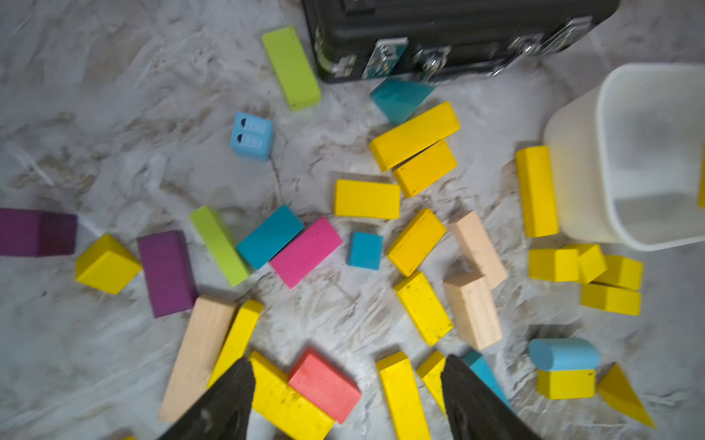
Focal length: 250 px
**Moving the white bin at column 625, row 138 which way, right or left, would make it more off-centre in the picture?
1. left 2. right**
2

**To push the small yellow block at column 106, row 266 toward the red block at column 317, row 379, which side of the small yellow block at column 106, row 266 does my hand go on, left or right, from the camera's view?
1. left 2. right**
1

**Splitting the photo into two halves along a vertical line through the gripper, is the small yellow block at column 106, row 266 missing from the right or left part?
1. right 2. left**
1

